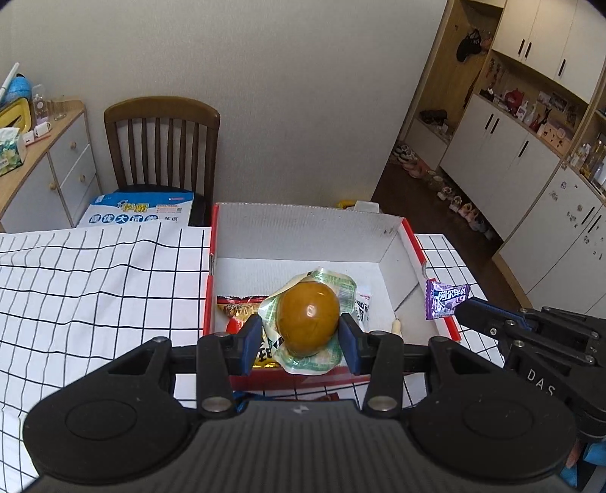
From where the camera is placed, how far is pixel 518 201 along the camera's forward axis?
5.130 ft

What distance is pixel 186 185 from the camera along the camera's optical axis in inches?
39.53

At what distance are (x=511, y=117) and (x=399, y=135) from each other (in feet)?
4.46

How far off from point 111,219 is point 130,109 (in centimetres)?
38.2

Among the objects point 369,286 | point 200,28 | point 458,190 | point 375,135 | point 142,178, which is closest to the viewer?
point 369,286

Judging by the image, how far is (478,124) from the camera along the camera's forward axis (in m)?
1.79

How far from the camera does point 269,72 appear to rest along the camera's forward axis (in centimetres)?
82.6

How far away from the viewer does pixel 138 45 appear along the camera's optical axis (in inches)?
24.12

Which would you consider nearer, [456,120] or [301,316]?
[301,316]

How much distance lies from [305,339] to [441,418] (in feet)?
0.30

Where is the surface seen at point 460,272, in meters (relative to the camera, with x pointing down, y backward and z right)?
(0.040, -0.520, 0.333)

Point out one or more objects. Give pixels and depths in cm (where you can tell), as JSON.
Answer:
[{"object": "white black-grid cloth", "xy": [95, 288], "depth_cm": 32.4}, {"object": "purple candy packet", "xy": [445, 298], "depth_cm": 18.1}, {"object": "blue-white package", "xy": [138, 214], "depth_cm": 83.2}, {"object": "wooden chair", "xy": [163, 107], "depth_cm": 78.1}, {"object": "clear green-printed wrapper", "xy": [308, 317]}, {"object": "red cardboard box", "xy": [303, 224], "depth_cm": 39.4}]

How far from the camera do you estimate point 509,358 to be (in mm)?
115

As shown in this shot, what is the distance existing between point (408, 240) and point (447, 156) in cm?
233.1

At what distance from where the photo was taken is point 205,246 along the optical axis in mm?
432

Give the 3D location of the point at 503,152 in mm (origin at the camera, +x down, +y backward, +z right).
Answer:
(-750, -1626, 1526)

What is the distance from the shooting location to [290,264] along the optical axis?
0.44m

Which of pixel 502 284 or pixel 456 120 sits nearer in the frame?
pixel 502 284
